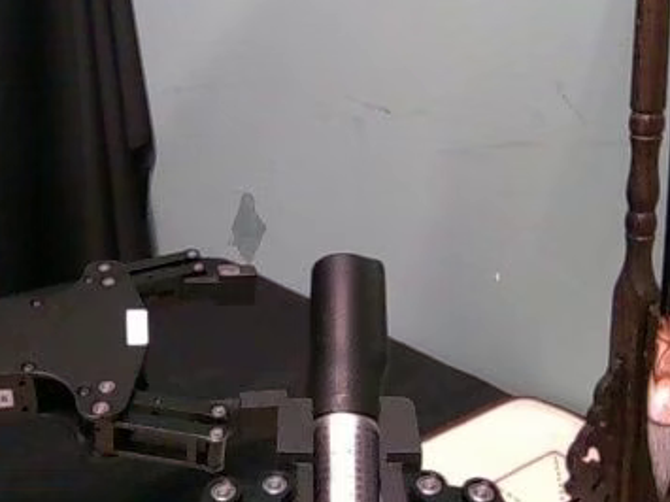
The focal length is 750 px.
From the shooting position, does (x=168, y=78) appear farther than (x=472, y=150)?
Yes

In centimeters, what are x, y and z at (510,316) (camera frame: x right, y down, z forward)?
(11.7, 4.3, 50.8)

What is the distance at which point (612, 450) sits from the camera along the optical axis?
0.33 metres

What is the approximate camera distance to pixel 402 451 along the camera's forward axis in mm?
157

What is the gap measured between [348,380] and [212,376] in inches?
15.84

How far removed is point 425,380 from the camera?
537 millimetres

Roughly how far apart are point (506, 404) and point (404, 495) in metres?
0.36

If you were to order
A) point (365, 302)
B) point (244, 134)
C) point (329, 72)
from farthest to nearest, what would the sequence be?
1. point (244, 134)
2. point (329, 72)
3. point (365, 302)

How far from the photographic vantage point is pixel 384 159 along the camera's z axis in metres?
0.58

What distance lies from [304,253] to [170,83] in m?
0.29

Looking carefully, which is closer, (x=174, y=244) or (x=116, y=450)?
(x=116, y=450)

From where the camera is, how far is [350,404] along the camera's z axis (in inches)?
6.40

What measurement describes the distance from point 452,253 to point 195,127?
387mm

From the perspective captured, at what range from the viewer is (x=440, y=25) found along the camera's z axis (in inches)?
19.87

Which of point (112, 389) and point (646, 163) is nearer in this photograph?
point (112, 389)

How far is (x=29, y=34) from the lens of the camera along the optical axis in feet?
2.70

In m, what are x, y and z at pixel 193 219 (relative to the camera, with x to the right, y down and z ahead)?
(-0.165, -0.037, 0.864)

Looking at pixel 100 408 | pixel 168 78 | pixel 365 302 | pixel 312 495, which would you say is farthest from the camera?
pixel 168 78

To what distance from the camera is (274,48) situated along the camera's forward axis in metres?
0.66

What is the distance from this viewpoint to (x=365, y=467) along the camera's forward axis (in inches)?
6.14

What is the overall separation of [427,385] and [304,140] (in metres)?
0.25

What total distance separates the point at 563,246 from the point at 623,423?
6.32 inches

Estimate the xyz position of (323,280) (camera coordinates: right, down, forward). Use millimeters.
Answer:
(-3, 7, 179)
